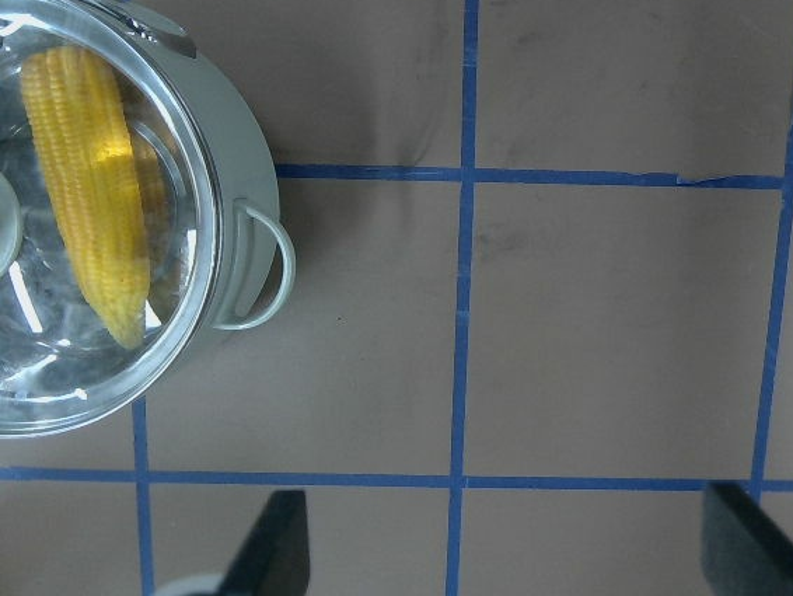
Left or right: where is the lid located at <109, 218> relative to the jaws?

left

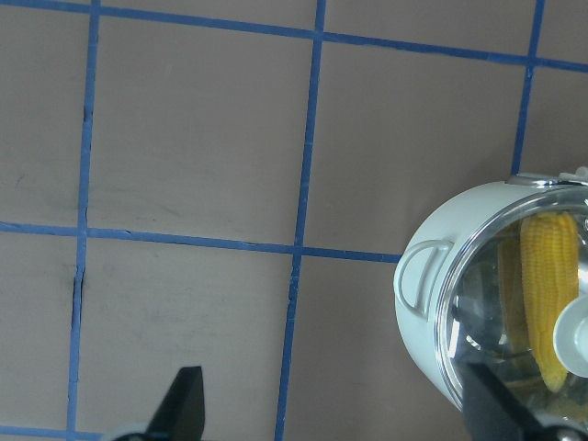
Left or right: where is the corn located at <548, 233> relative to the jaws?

right

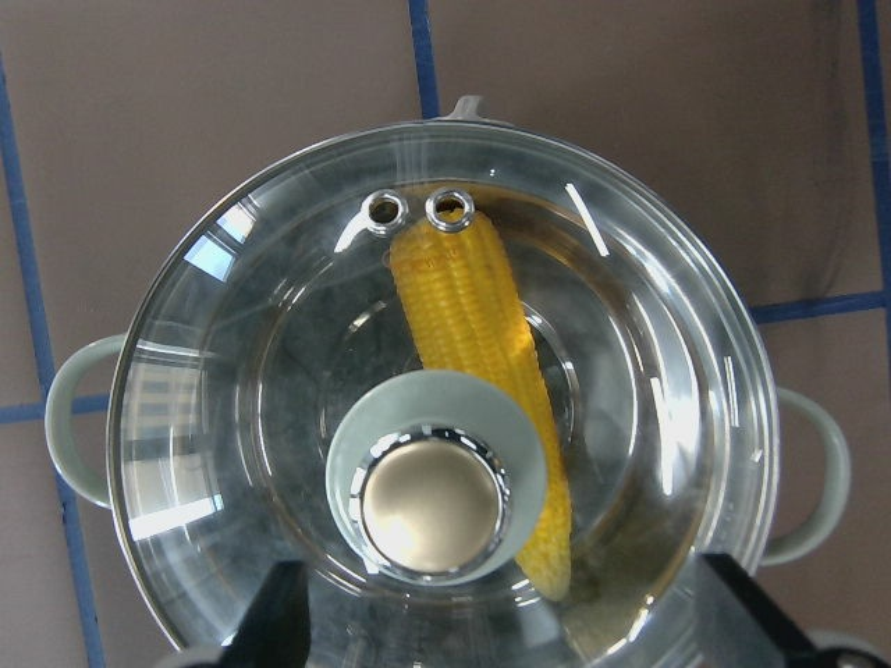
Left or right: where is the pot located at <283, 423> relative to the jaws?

left

